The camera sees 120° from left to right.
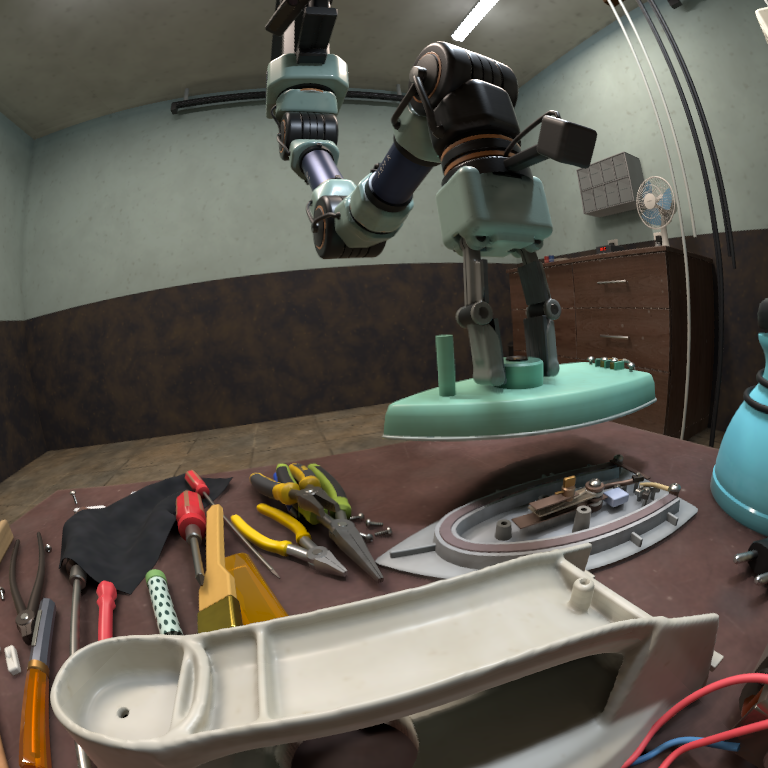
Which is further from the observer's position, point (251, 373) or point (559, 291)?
point (251, 373)

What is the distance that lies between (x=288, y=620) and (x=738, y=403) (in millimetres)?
2092

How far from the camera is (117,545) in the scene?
0.189m

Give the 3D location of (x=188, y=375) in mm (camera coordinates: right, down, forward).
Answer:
(-1309, -57, 2219)

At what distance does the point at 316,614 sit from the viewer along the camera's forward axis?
76 millimetres

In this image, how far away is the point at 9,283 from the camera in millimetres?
1528

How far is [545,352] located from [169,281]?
249.2 cm

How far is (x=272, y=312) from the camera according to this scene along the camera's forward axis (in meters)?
2.329

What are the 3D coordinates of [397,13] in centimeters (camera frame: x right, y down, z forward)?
(7.9, -217.3, 136.3)

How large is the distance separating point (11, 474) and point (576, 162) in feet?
9.498

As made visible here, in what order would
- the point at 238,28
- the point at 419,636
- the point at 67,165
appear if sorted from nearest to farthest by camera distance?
the point at 419,636 < the point at 238,28 < the point at 67,165

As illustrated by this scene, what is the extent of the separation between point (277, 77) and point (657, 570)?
0.913 m

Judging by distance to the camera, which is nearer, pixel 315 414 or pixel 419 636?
pixel 419 636

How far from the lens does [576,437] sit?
33.1 cm

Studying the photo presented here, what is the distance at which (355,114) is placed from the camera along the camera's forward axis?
2.247 metres

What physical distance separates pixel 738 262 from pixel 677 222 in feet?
1.379

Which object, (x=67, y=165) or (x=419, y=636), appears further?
(x=67, y=165)

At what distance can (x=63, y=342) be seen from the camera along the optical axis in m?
1.883

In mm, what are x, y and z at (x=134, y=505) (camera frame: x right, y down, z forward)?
(-203, 99, 239)

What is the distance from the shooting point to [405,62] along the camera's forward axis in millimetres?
1894

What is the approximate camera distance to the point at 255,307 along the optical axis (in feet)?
7.513

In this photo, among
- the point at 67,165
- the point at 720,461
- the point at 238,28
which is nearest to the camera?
the point at 720,461

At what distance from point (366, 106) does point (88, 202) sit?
86.27 inches
